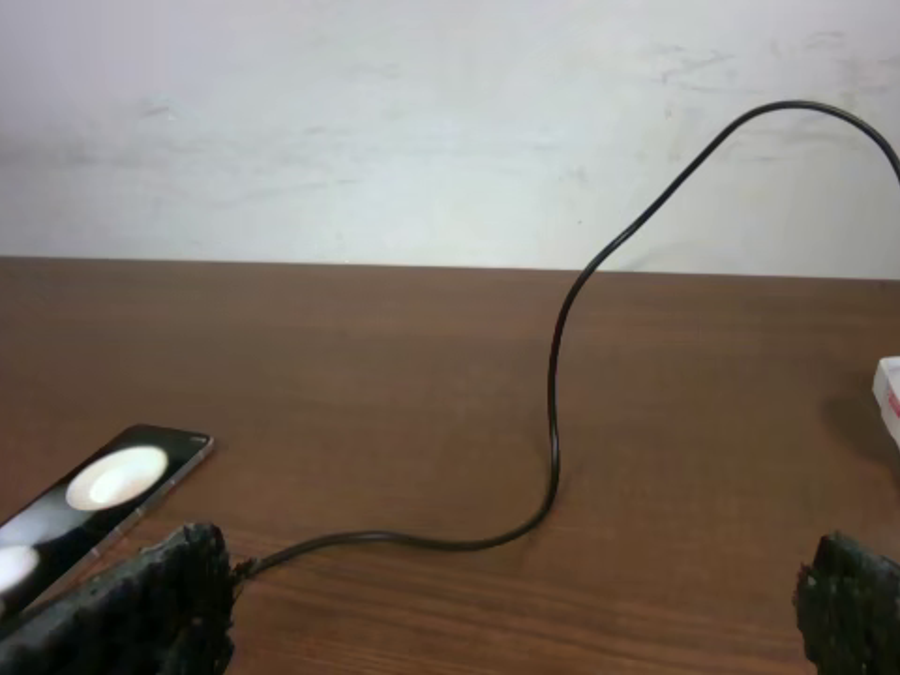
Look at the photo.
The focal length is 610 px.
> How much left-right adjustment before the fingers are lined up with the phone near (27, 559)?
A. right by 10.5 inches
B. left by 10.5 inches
B
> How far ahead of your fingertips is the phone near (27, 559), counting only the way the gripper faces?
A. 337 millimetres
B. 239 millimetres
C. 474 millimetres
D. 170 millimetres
D
